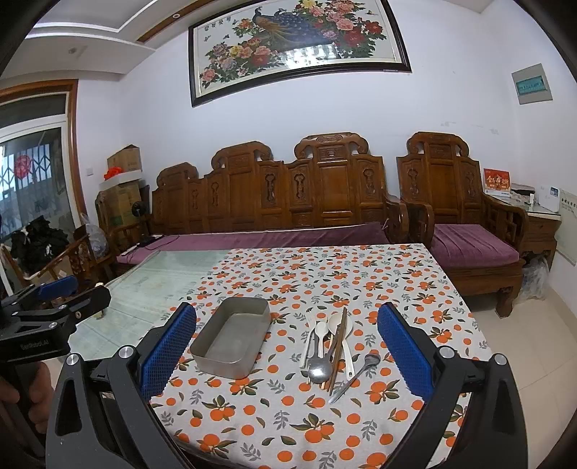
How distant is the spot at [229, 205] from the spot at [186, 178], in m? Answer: ~0.538 metres
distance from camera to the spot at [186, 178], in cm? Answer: About 180.0 centimetres.
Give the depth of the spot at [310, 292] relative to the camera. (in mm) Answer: It's about 620 millimetres away.
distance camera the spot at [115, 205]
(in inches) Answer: 64.6 inches from the camera.
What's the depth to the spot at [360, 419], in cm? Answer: It's about 25.2 centimetres away.
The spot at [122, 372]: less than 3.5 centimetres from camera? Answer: no
